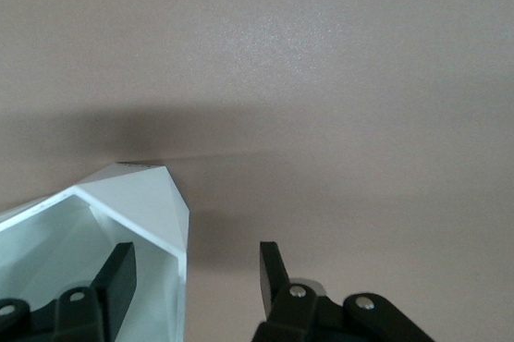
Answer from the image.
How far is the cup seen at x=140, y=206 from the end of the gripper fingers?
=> About 3.8cm from the cup seen at x=140, y=206.
